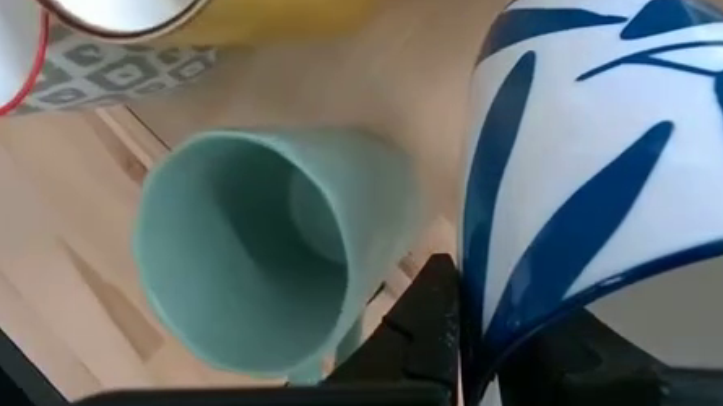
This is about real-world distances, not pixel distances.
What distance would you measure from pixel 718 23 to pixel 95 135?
0.395 m

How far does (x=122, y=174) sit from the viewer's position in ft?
1.288

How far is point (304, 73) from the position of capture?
0.881 feet

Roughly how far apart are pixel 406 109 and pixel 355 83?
0.029 m

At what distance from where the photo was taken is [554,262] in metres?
0.071

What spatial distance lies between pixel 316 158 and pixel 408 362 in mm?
118

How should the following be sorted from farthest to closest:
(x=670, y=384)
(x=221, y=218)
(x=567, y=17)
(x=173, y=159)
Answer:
(x=221, y=218) > (x=173, y=159) > (x=567, y=17) > (x=670, y=384)

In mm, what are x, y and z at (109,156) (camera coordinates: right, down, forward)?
(-176, -33, 394)

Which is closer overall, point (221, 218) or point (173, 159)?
point (173, 159)

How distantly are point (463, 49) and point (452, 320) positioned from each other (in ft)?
0.602

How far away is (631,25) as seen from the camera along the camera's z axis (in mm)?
96

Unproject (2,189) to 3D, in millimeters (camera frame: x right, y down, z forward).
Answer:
(-277, -11, 444)

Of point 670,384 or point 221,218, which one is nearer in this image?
point 670,384

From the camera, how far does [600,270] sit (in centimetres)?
6.5

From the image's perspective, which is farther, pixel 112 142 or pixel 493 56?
pixel 112 142

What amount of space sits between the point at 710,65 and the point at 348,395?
0.270ft

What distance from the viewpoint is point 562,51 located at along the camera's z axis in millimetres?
99

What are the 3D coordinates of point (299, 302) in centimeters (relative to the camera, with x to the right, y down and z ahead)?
(-2.4, 4.0, 22.0)

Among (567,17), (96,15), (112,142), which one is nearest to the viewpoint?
(567,17)

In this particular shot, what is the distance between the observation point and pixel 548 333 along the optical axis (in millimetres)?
69

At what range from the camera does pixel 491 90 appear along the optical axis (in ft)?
0.362

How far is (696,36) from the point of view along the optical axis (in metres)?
0.089

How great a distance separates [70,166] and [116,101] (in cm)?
19.3
